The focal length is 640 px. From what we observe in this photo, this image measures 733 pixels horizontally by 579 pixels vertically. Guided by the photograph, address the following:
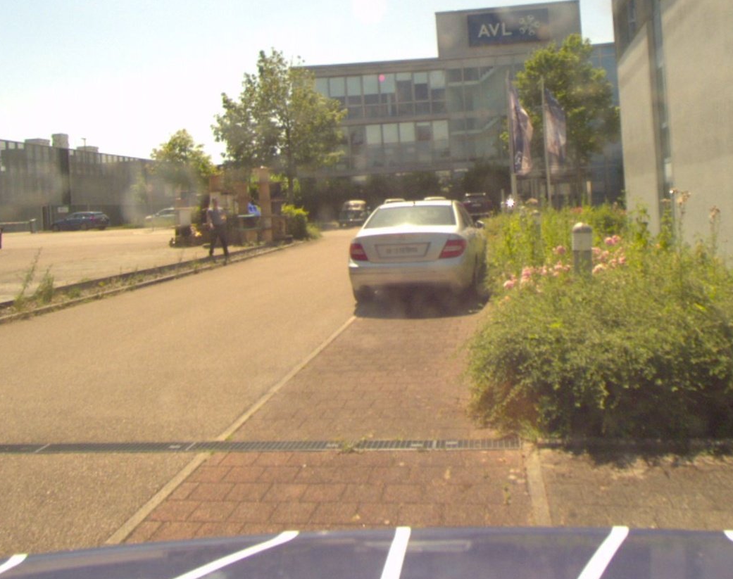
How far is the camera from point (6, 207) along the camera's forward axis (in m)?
63.0

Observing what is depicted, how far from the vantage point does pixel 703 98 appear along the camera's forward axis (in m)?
12.5

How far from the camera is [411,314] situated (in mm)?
8978

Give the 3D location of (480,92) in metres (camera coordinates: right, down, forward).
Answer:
(8.62, -14.69, 45.89)

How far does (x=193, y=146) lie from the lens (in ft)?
146

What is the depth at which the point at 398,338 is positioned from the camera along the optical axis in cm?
757

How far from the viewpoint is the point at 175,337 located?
8591 millimetres

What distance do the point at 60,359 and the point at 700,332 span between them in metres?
6.78

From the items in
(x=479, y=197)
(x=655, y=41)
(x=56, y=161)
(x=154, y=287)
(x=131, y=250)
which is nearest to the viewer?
(x=154, y=287)

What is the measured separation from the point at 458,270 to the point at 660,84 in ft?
42.1

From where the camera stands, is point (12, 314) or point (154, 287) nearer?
point (12, 314)

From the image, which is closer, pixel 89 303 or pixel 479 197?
pixel 89 303

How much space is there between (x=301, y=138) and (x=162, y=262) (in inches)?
766

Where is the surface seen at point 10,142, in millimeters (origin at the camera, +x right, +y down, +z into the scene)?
(-34375, -14532, 63238)

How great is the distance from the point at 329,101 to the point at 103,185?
4995 cm

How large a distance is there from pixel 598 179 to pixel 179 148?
2953 centimetres

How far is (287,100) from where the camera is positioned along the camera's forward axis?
36.4 meters

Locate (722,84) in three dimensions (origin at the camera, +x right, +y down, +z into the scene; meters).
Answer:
(6.74, -3.85, 11.31)

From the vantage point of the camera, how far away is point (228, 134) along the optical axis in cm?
3559

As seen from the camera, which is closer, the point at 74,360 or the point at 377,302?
the point at 74,360

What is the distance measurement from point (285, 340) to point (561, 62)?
32.2 metres

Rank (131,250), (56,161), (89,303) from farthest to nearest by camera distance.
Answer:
(56,161) > (131,250) > (89,303)

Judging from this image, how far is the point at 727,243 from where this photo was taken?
39.2 ft
